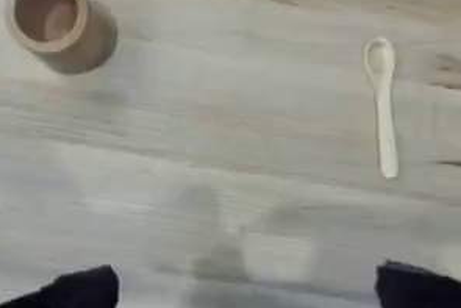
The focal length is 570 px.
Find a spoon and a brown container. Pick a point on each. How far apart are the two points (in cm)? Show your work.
Spoon: at (380, 52), depth ≈ 45.7 cm
Brown container: at (60, 24), depth ≈ 43.4 cm
Offset in the image plane ≈ 24.9 cm
Depth offset = 45.7 − 43.4 = 2.3 cm
Distance = √(offset in the image plane² + depth offset²) = √(24.9² + 2.3²) = 25.0 cm
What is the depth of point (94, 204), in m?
0.455
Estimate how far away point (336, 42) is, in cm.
45.7
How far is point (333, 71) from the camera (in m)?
0.457
